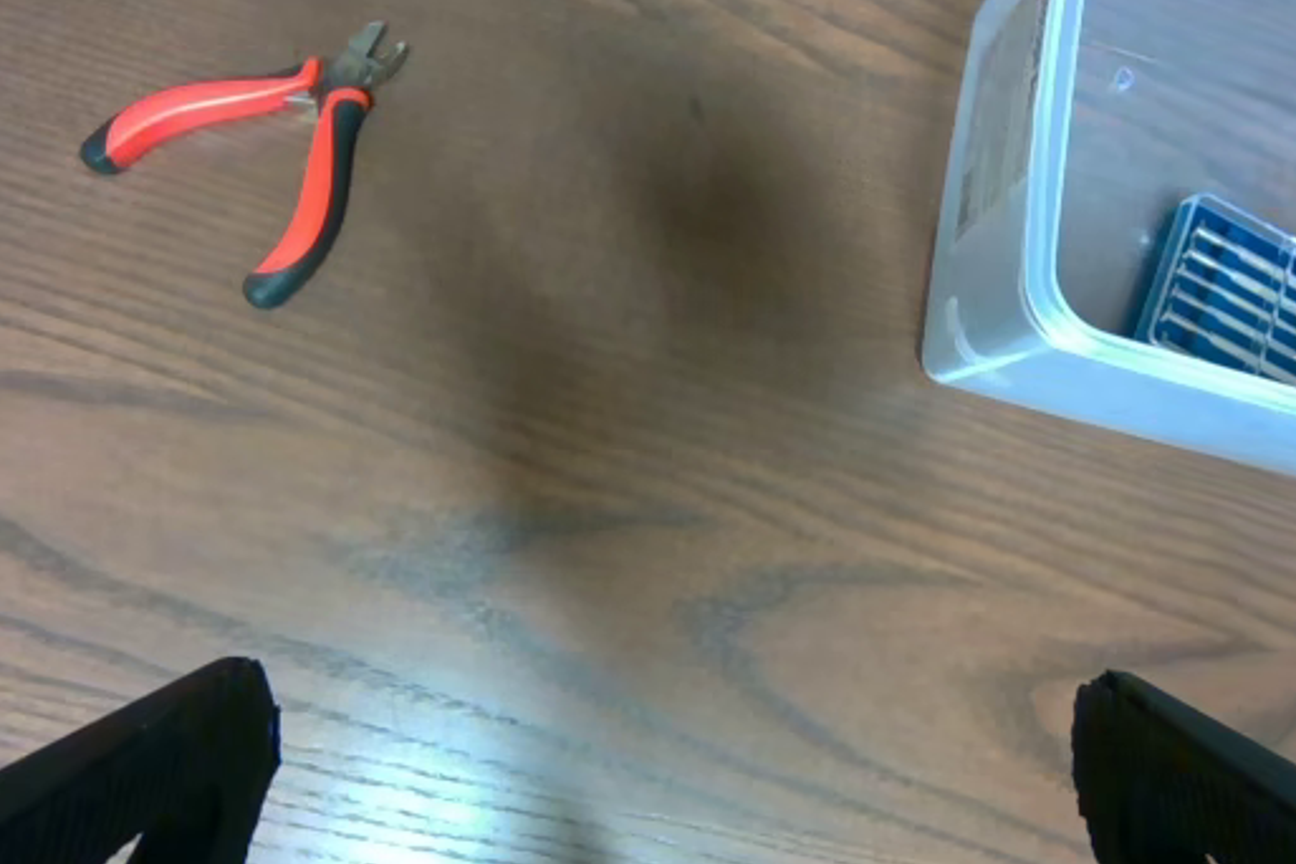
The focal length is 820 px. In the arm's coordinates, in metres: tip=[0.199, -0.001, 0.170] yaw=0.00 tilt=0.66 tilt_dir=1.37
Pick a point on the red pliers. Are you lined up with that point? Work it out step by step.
Red pliers: at (185, 107)
Spot straight below the gripper: (589, 622)
Offset right in the image ≈ -0.140 m
Offset up in the image ≈ 0.169 m
Image right, in the arm's axes = (cos(yaw), sin(yaw)) = (cos(0.00), sin(0.00)) = (1.000, 0.000)
Image up, in the arm's axes = (-sin(yaw), cos(yaw)) = (0.000, 1.000)
Move = offset right * image right + offset up * image up = -0.140 * (1.000, 0.000) + 0.169 * (0.000, 1.000) = (-0.140, 0.169) m
Goal = tip + move = (0.199, -0.001) + (-0.140, 0.169) = (0.059, 0.168) m
Distance to move = sqrt((-0.140)^2 + 0.169^2) = 0.219 m
Lined up (within 0.02 m)? 0.219 >= 0.02, so no
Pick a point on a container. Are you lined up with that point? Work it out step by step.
Container: at (1264, 87)
Spot straight below the gripper: (589, 622)
Offset right in the image ≈ 0.281 m
Offset up in the image ≈ 0.222 m
Image right, in the arm's axes = (cos(yaw), sin(yaw)) = (cos(0.00), sin(0.00)) = (1.000, 0.000)
Image up, in the arm's axes = (-sin(yaw), cos(yaw)) = (0.000, 1.000)
Move = offset right * image right + offset up * image up = 0.281 * (1.000, 0.000) + 0.222 * (0.000, 1.000) = (0.281, 0.222) m
Goal = tip + move = (0.199, -0.001) + (0.281, 0.222) = (0.480, 0.221) m
Distance to move = sqrt(0.281^2 + 0.222^2) = 0.358 m
Lined up (within 0.02 m)? 0.358 >= 0.02, so no
